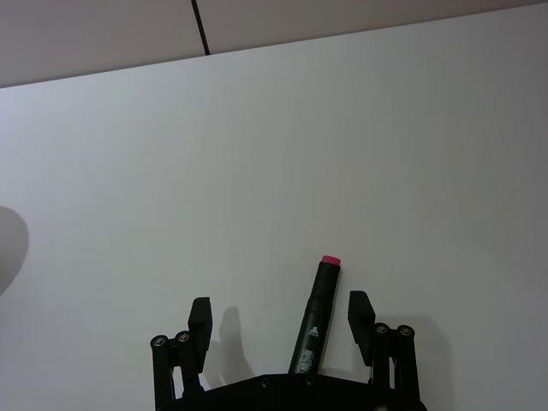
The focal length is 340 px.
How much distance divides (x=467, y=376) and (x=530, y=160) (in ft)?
0.573

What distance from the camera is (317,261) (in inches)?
9.13

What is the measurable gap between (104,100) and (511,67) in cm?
38.3

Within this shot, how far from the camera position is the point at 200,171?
0.898ft

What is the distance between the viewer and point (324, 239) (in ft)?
0.785

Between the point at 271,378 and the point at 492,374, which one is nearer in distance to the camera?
the point at 271,378

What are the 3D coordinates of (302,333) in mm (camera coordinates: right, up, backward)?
(18, -73, -192)

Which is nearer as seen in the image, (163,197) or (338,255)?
(338,255)

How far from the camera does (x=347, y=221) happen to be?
245 millimetres

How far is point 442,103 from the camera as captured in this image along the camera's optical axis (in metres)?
0.293

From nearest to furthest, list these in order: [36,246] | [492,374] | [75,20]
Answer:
[492,374] → [36,246] → [75,20]

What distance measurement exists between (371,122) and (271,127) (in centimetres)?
8.6

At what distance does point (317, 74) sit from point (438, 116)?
115mm

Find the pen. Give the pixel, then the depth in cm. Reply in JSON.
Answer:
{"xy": [315, 320], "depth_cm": 19.3}

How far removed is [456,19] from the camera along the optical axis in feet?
1.121

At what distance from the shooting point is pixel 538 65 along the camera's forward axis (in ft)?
1.005

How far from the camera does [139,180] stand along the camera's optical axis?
0.274m

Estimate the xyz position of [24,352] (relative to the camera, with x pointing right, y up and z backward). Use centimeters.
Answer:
(-15.8, -9.4, -21.5)
